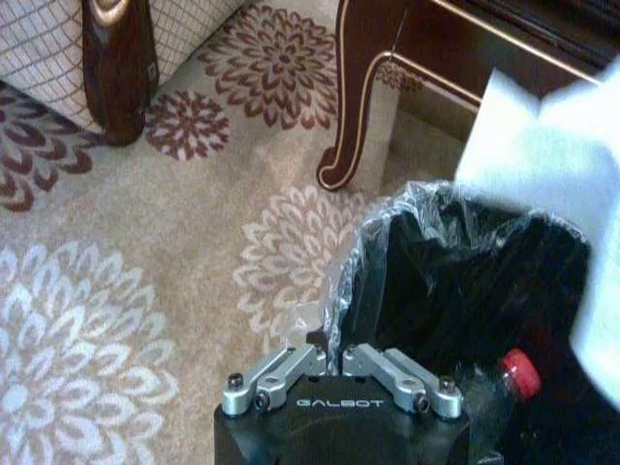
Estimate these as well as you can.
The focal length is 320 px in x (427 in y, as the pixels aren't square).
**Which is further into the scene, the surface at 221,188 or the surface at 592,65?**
The surface at 221,188.

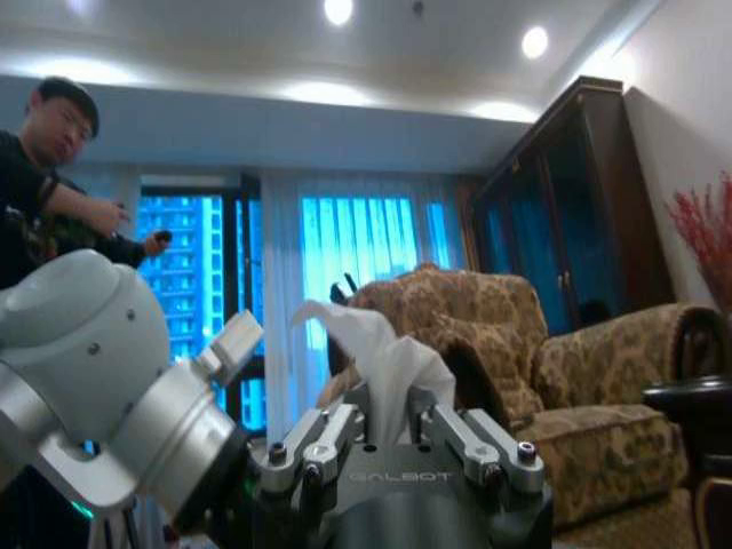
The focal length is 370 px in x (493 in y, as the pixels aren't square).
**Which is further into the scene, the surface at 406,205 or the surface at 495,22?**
The surface at 406,205.

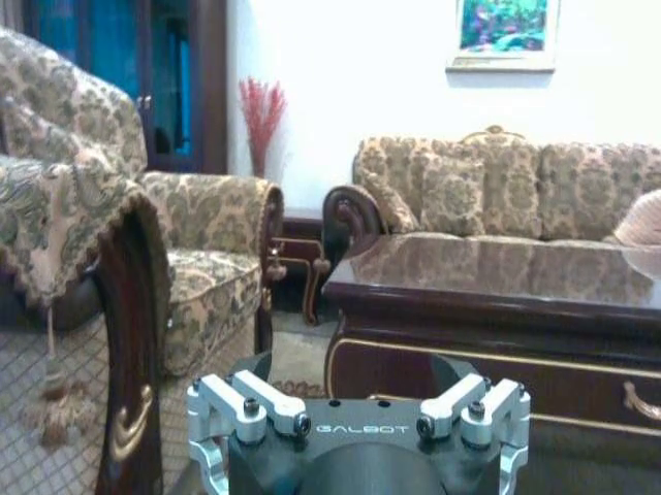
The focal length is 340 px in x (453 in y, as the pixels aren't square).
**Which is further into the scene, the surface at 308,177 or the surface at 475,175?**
The surface at 308,177.

